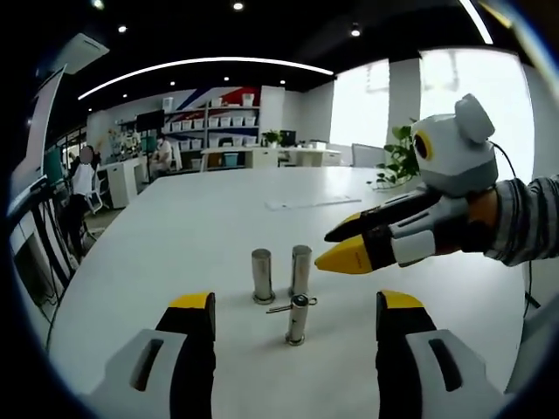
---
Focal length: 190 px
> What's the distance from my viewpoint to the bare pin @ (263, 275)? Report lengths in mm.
Somewhere near 178 millimetres.
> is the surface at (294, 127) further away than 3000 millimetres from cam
Yes
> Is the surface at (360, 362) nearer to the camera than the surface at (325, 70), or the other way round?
The surface at (360, 362) is closer to the camera.
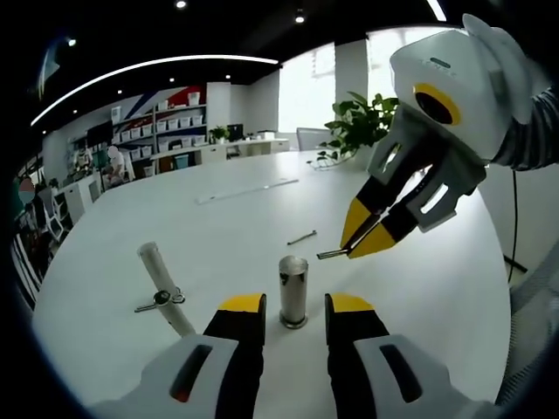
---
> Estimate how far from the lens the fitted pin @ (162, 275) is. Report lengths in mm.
Approximately 133 millimetres.
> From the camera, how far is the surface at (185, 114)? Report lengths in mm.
It's roughly 3968 millimetres from the lens.
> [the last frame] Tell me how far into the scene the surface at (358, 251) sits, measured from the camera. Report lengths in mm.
About 142 millimetres.
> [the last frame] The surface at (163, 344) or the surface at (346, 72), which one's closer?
The surface at (163, 344) is closest.
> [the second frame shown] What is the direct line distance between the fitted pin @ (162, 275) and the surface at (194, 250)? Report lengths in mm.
roughly 96 millimetres
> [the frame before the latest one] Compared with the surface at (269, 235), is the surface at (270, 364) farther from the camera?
No
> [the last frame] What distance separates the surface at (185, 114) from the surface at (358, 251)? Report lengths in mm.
Close to 5630 millimetres.
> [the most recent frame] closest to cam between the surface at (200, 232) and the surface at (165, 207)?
The surface at (200, 232) is nearer the lens.
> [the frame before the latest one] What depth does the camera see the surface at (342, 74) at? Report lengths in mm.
Its depth is about 3704 millimetres.
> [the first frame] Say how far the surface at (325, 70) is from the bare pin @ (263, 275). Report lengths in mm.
Roughly 4922 millimetres in a straight line.
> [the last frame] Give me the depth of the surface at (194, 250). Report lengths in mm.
It's roughly 228 millimetres from the lens.
